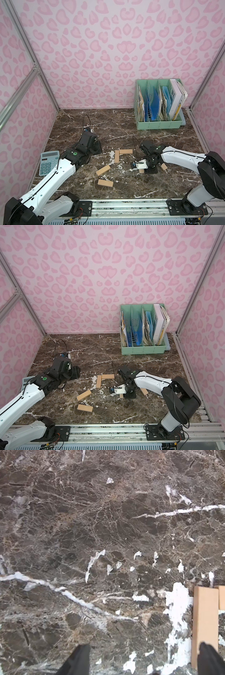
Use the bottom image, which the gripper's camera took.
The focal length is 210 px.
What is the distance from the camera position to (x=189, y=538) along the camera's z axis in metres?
0.273

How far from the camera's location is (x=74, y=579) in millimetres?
253

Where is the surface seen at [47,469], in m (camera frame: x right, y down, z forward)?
(-0.080, -0.111, 0.267)

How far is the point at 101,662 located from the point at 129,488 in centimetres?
20.2

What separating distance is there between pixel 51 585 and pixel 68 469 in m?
0.138

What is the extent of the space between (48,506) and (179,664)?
0.238 metres

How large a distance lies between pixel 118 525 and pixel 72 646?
0.140 meters

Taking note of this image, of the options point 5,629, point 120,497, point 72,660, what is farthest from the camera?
point 120,497

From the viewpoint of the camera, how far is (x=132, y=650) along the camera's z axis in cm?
25.0

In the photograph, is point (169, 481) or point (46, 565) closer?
point (46, 565)

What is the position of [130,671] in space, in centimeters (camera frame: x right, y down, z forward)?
(2.3, 11.4, 24.7)

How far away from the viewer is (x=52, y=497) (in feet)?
0.863

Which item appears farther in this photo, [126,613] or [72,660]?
[126,613]

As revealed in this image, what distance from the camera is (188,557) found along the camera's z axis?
269mm

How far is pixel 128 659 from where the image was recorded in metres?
0.248

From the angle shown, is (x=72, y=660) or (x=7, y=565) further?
(x=7, y=565)

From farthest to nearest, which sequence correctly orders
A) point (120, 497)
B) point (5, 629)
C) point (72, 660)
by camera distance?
point (120, 497) > point (5, 629) > point (72, 660)

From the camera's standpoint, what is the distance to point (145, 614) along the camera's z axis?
25.5 centimetres

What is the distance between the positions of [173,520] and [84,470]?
13.5 cm

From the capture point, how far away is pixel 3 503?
0.844 feet

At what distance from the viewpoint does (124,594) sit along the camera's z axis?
0.841 feet

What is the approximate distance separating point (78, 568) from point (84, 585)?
0.019 meters

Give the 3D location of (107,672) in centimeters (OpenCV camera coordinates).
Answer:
(-0.3, 11.2, 24.5)
